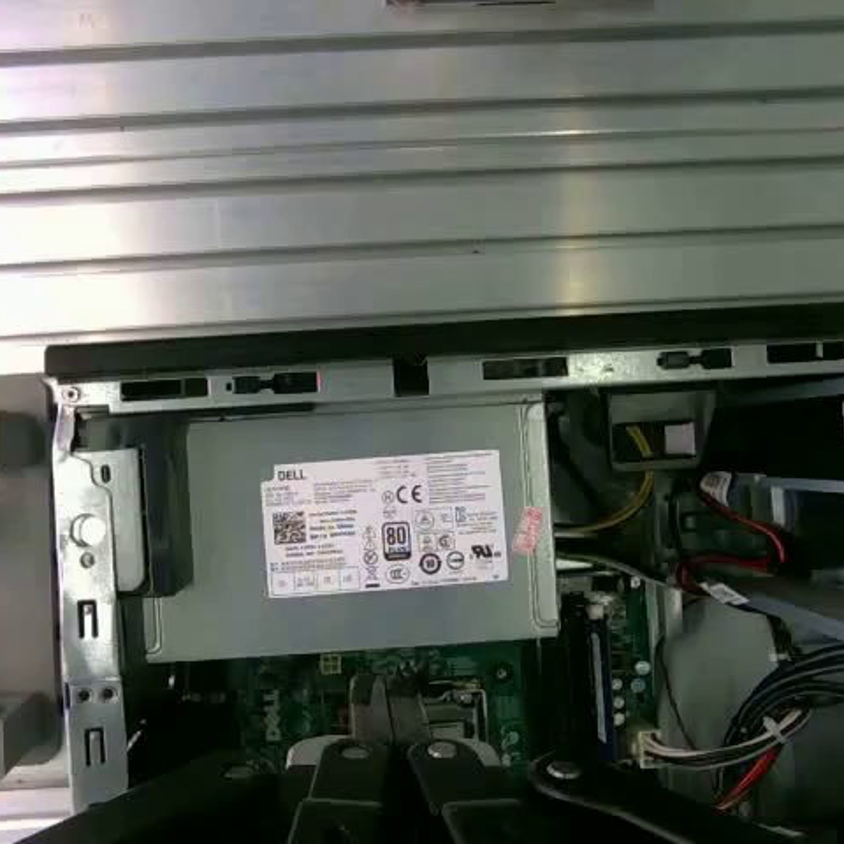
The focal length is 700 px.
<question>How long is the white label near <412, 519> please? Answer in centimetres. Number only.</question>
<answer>7.7</answer>
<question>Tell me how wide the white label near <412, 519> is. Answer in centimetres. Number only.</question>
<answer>4.2</answer>
